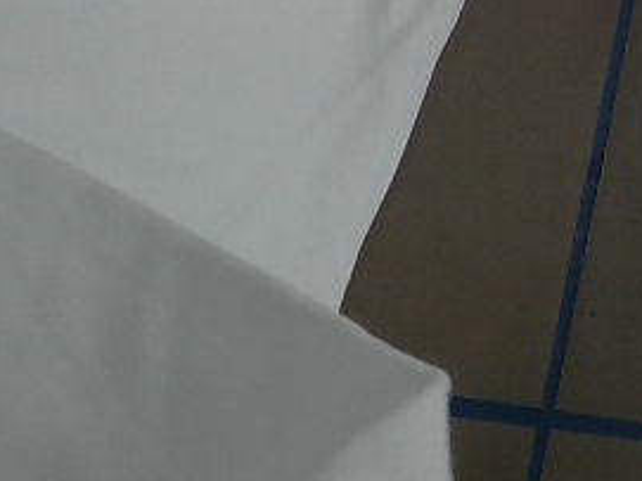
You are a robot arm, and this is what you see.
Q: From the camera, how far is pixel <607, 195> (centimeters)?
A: 57.5
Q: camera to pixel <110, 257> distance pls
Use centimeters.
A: 28.5
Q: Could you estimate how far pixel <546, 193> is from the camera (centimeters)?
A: 54.5
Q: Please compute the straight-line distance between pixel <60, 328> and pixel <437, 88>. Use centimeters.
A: 26.4
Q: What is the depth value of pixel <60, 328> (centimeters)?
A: 27.5
